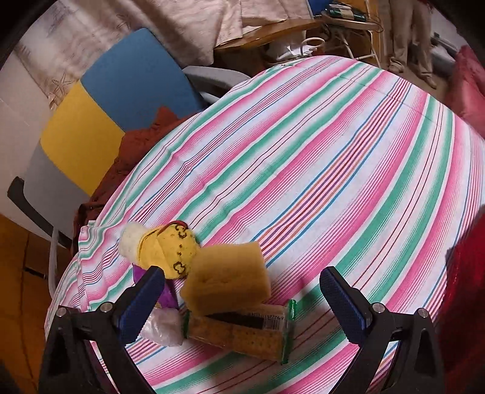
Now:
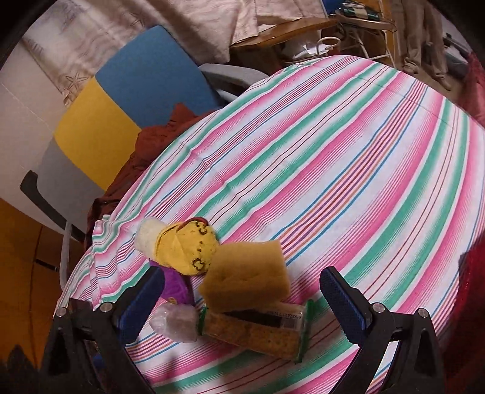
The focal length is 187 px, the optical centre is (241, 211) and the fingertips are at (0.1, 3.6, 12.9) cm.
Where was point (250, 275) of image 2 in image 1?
[230, 278]
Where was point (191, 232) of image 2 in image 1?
[171, 236]
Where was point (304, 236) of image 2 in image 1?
[284, 237]
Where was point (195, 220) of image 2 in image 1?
[175, 223]
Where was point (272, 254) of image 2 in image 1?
[251, 256]
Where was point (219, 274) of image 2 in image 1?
[200, 277]
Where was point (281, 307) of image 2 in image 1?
[263, 309]
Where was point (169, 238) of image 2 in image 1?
[150, 243]
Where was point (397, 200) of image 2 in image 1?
[379, 197]
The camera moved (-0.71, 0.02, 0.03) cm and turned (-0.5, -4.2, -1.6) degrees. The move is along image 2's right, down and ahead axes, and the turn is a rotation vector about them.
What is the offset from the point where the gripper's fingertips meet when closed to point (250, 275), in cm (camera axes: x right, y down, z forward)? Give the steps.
Match in image 1: (230, 278)
Lens distortion: small
Without the rotation = (230, 278) rotated by (0.5, 4.2, 1.6) degrees = (242, 276)
Shift in x = 242 - 250 = -8 px, too small to triangulate
Estimated depth: about 13.2 cm
Right of the camera: about 0.6 cm
Down from the camera: about 4.7 cm
From the fingertips = (right, down, depth) - fingertips = (0.6, 4.7, 13.2) - (0.1, 3.6, 12.9) = (0.5, 1.1, 0.3) cm
Is that point where the fingertips would close? maybe
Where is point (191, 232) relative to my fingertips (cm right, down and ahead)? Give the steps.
Match in image 1: (171, 236)
Lens distortion: small
Without the rotation = (171, 236) rotated by (0.5, 4.2, 1.6) degrees = (186, 232)
Shift in x = 186 - 191 = -5 px, too small to triangulate
Estimated depth: about 17.0 cm
Right of the camera: about -4.7 cm
Down from the camera: about 1.9 cm
From the fingertips = (right, down, depth) - fingertips = (-4.7, 1.9, 17.0) - (0.1, 3.6, 12.9) = (-4.8, -1.7, 4.1) cm
Is that point where the fingertips would close? no
